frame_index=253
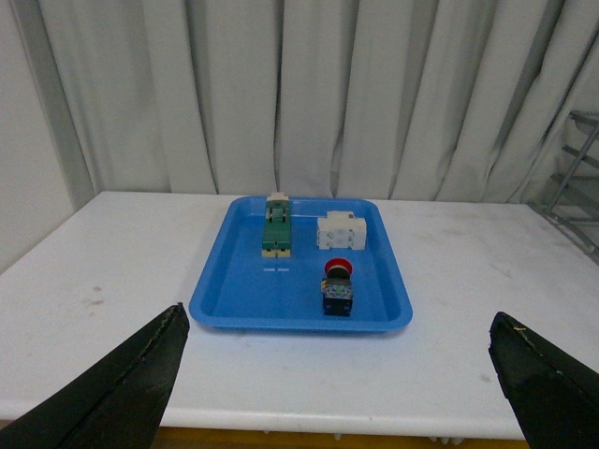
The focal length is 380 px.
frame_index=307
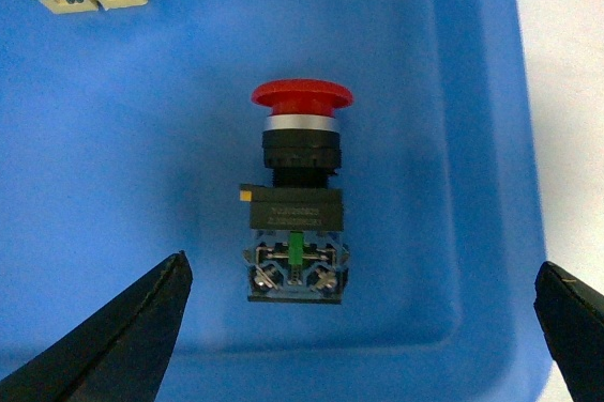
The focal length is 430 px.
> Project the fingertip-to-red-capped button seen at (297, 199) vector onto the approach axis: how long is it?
4.4 cm.
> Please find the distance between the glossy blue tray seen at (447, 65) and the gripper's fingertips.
10.9 cm.
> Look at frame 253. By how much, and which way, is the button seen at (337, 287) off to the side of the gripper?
Right 3.9 cm.
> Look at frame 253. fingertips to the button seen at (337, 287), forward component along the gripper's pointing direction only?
29.2 cm.
